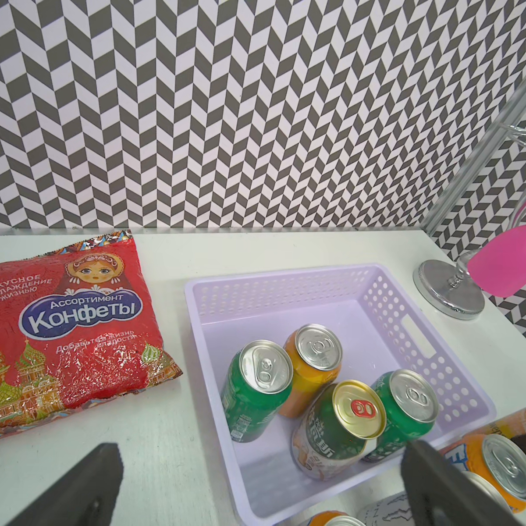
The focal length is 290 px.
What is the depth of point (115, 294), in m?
0.378
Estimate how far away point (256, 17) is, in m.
0.396
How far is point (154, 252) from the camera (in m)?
0.504
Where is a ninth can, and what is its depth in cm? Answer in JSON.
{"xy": [343, 419], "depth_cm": 28.0}
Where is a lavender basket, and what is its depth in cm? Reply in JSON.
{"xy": [241, 309], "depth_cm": 45.7}
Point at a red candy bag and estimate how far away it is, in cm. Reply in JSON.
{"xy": [57, 346], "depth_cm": 31.5}
